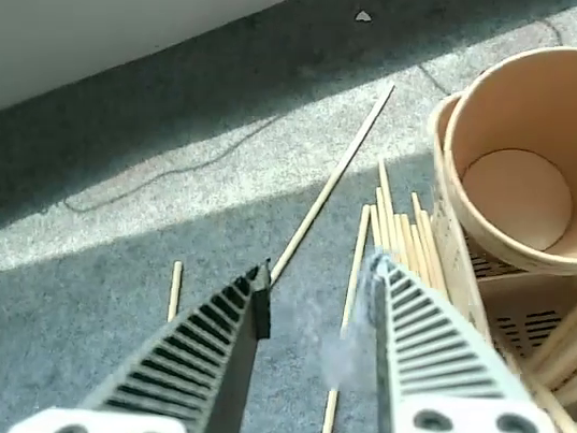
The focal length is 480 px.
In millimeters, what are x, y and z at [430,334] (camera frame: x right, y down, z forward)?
(29, 24, 99)

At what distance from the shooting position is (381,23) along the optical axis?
391 millimetres

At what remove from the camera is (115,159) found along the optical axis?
16.57 inches

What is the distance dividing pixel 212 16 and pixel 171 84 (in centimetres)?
6.8

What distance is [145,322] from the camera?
0.37 m

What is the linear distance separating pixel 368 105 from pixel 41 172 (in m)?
0.29

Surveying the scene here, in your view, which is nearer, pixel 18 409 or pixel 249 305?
pixel 249 305

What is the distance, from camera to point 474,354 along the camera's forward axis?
9.2 cm

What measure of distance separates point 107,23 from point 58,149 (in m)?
0.12

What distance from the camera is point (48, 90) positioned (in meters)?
0.46

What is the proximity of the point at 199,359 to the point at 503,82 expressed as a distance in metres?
0.15

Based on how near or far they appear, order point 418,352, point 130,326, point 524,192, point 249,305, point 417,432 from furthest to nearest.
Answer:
point 130,326, point 524,192, point 249,305, point 418,352, point 417,432

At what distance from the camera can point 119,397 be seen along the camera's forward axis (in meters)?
0.09

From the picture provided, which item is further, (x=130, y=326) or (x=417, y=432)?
(x=130, y=326)

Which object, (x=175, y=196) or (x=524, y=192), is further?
(x=175, y=196)

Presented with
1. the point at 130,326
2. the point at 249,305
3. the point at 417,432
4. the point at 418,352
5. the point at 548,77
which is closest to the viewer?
the point at 417,432

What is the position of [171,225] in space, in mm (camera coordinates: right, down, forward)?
(-94, 7, 390)

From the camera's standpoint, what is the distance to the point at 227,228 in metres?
0.38

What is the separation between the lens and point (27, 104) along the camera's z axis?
46.2 cm

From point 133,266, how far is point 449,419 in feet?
1.14

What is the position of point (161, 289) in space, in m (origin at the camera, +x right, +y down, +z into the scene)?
(-0.098, 0.056, 0.378)

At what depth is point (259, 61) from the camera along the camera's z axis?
1.348 feet

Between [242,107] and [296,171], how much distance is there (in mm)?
76
